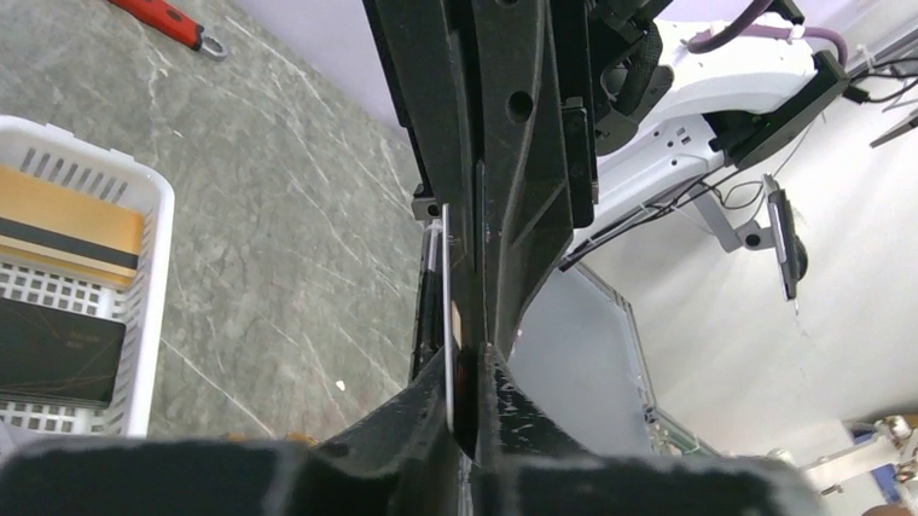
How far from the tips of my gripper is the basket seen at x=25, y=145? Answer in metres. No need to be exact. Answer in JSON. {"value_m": 0.35}
